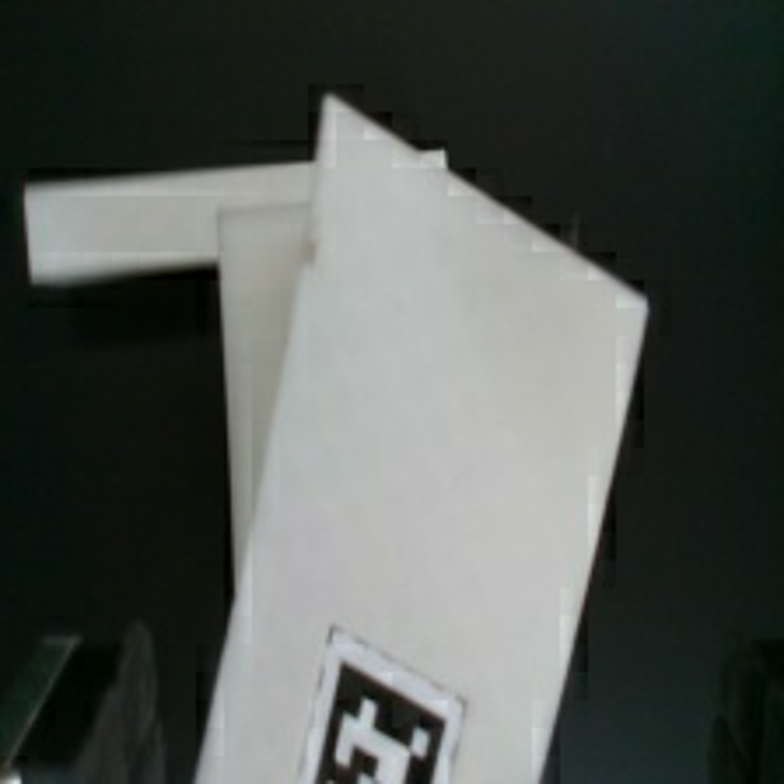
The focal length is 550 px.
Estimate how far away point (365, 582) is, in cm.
9.3
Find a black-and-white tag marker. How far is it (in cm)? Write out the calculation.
Pixel: (376, 719)
Endpoints: (318, 706), (455, 735)
Apparent size = sqrt((455 - 318)^2 + (735 - 706)^2) = 140 px
True size: about 2.4 cm
Distance = focal length * true size / apparent size = 550 * 2.4 / 140 = 9.4 cm
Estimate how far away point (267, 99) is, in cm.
25.4
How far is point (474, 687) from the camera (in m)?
0.097
